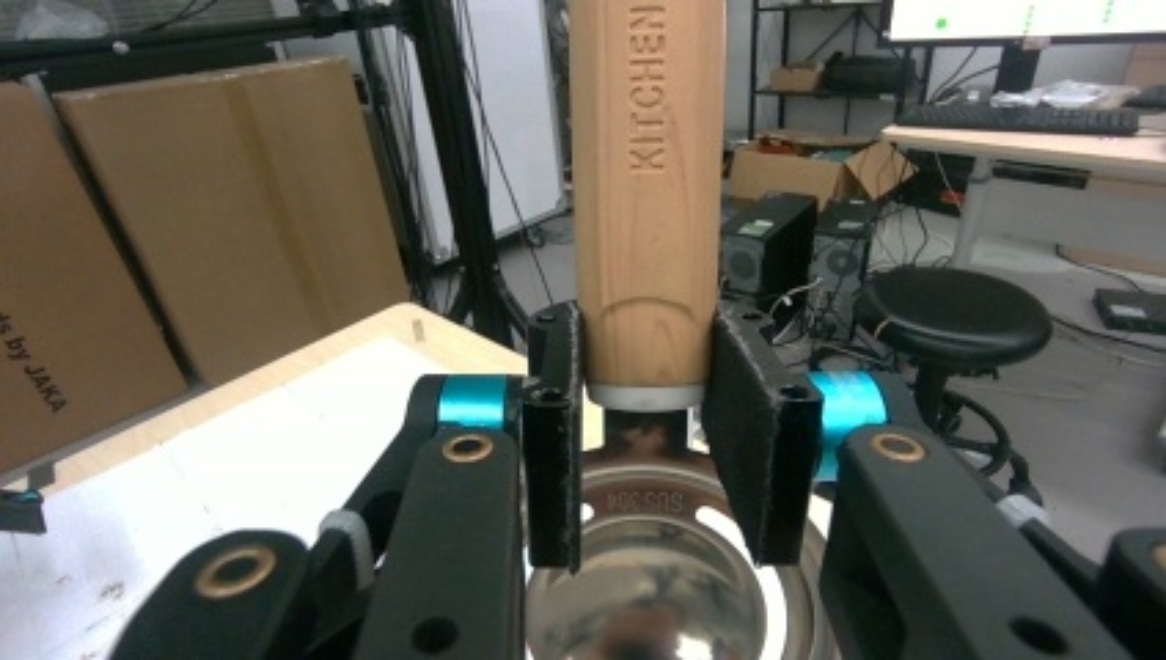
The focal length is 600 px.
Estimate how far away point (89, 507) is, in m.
0.54
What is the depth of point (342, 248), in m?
2.00
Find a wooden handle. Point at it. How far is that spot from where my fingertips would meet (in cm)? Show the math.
Where the fingertips would meet: pixel (629, 364), depth ~ 11.2 cm
Wooden handle: pixel (644, 42), depth ~ 9.0 cm
Ahead = object depth - fingertip depth = 9.0 - 11.2 = -2.2 cm
Right of the fingertips ~ 0.1 cm
Down from the fingertips ~ -5.0 cm
Distance = sqrt(ahead**2 + right**2 + down**2) = sqrt((-2.2)**2 + 0.1**2 + (-5.0)**2) = 5.5 cm
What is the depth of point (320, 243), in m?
1.94
